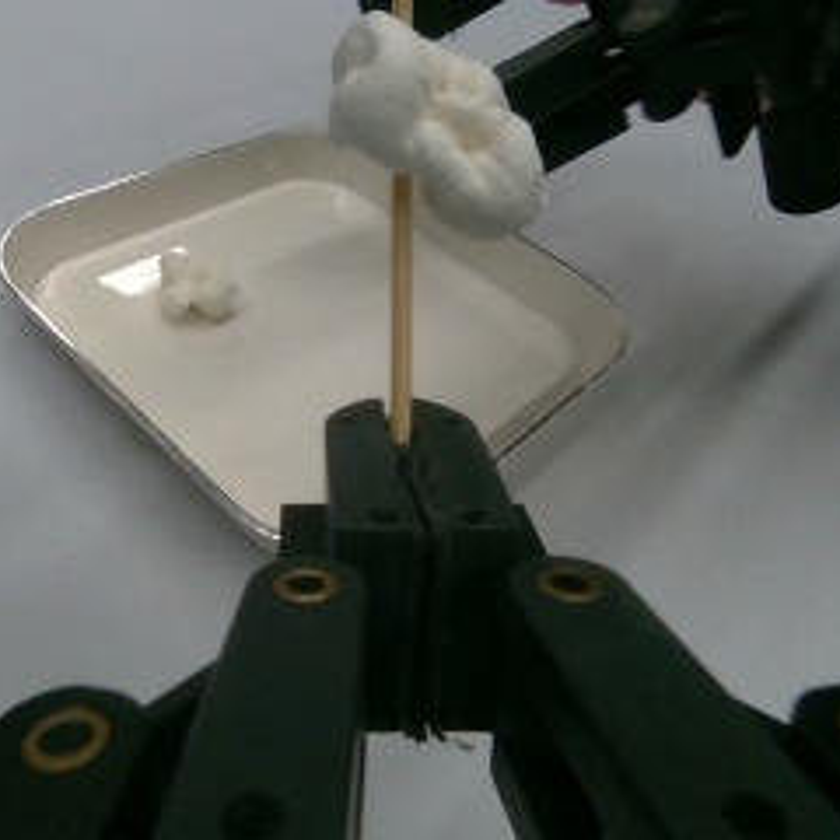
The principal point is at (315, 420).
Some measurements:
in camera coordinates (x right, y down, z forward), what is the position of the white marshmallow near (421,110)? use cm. (1.4, -4.0, 9.7)
